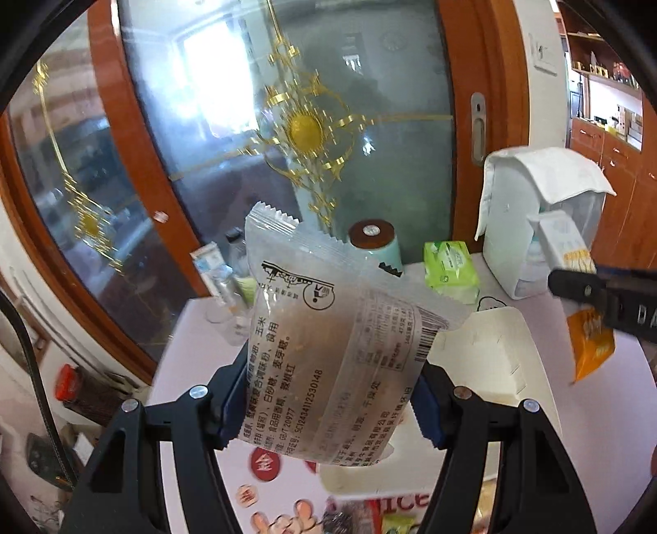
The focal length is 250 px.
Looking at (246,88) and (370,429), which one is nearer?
(370,429)

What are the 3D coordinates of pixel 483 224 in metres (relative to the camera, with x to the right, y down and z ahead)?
(0.328, -0.114, 0.449)

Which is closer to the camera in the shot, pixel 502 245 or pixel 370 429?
pixel 370 429

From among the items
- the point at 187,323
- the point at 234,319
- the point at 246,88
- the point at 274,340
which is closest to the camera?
the point at 274,340

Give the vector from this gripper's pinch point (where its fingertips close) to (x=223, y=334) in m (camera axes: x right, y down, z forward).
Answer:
(-0.227, 0.087, 0.382)

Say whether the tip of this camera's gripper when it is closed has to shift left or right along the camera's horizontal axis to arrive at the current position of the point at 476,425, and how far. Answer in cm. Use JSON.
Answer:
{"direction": "right", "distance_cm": 4.5}

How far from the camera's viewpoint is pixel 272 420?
0.088 m

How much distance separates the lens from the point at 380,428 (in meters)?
0.091

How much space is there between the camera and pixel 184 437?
0.165 feet

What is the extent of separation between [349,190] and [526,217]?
1.116 ft

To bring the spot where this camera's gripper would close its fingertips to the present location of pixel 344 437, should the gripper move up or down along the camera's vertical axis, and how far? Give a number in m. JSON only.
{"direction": "down", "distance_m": 0.031}

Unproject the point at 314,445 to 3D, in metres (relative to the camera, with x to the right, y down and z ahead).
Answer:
(-0.005, 0.070, 0.090)

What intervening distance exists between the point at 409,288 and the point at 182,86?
510 millimetres

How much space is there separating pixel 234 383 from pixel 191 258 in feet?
1.813

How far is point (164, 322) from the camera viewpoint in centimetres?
82.6

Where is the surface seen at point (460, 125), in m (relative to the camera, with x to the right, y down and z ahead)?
(0.260, -0.297, 0.374)

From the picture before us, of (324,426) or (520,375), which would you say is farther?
(520,375)

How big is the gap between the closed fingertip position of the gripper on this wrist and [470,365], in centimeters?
34.6

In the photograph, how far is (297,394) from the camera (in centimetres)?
8.7

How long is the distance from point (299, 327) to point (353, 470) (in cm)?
32.1

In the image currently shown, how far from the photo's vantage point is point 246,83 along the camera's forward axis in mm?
324

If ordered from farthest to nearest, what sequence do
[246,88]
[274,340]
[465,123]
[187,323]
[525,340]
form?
1. [187,323]
2. [465,123]
3. [246,88]
4. [525,340]
5. [274,340]

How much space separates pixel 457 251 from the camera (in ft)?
1.498

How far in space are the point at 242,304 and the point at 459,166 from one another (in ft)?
1.778

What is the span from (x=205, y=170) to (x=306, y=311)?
47.1cm

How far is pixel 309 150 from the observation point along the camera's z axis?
1.372ft

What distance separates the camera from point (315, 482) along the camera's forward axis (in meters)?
0.275
